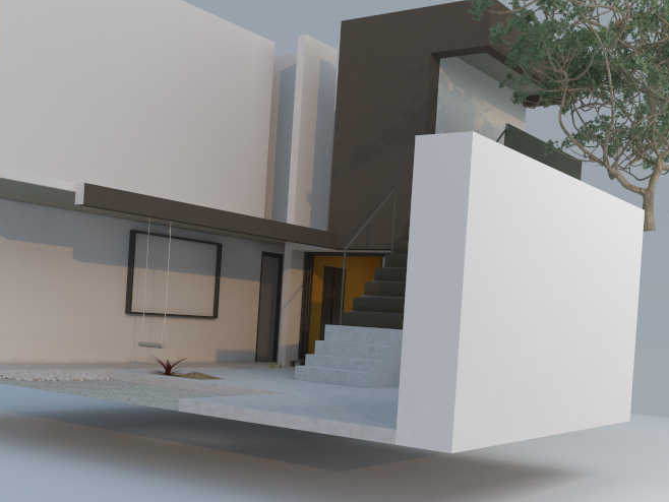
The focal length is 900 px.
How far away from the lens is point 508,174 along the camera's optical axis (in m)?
7.14

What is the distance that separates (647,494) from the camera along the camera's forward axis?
8839mm

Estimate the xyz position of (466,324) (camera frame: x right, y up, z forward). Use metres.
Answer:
(0.97, -0.54, 6.61)

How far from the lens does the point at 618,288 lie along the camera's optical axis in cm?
940

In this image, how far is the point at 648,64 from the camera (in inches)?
435

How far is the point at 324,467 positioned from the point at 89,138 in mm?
6579

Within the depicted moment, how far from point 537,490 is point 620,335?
1.97 metres

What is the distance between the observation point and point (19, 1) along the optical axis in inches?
488

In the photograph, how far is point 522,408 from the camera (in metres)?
7.46

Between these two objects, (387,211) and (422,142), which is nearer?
(422,142)

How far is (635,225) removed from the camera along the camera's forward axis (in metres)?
9.80

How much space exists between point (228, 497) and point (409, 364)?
6.72 ft

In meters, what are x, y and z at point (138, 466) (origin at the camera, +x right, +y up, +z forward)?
(-1.92, -2.11, 8.67)

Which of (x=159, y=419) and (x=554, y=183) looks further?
(x=159, y=419)

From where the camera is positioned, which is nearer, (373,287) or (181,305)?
(373,287)

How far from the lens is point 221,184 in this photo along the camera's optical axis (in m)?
15.5

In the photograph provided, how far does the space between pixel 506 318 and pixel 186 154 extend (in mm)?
8842

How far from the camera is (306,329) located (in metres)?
16.1

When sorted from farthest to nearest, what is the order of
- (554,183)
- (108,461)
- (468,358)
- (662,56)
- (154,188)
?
(154,188) > (662,56) > (108,461) > (554,183) > (468,358)

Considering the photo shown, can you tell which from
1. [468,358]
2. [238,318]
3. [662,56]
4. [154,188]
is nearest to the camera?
[468,358]

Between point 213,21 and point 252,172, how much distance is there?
2.60 m

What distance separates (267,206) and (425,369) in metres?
10.9

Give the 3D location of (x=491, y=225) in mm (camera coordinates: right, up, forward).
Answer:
(1206, 197, 6916)
